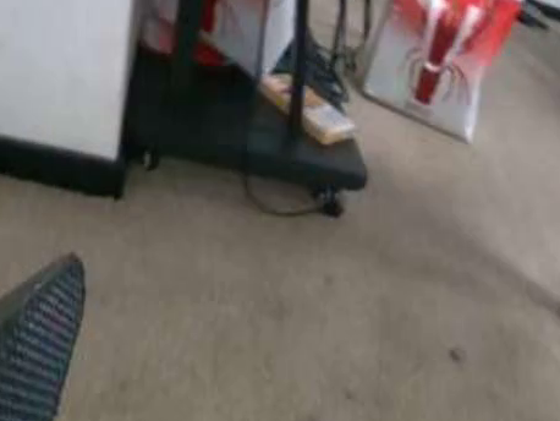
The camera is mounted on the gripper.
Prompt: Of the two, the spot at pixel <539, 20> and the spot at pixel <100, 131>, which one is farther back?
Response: The spot at pixel <539, 20>

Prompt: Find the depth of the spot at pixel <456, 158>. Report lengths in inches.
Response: 53.9 inches

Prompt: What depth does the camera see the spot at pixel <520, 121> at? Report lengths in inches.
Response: 66.6 inches

